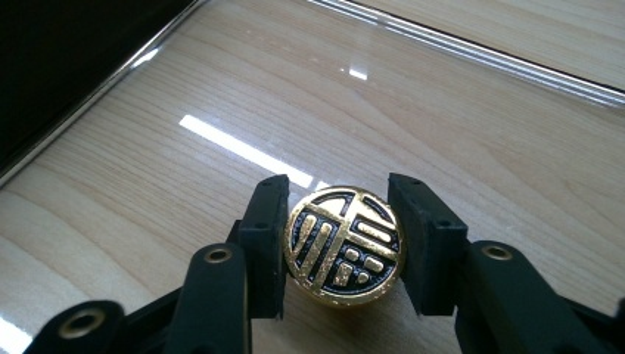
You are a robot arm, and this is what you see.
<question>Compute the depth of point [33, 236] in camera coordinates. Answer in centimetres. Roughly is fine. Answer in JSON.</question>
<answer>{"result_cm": 12}</answer>
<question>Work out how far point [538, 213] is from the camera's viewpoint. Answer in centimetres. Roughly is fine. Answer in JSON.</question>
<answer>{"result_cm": 13}</answer>
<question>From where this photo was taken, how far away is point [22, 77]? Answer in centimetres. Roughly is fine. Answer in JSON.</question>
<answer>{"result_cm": 12}</answer>
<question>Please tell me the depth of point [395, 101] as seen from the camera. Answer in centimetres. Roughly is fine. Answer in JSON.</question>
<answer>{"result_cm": 15}</answer>
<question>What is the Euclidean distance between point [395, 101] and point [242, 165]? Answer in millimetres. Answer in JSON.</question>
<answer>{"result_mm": 76}</answer>
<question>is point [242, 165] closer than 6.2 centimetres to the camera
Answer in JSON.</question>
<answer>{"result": false}</answer>
